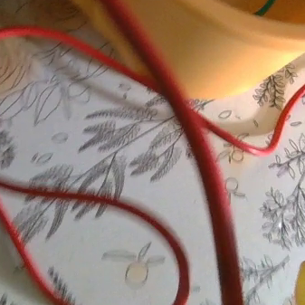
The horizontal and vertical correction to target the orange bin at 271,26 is three centimetres right and six centimetres up.
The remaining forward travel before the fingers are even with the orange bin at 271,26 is two centimetres.
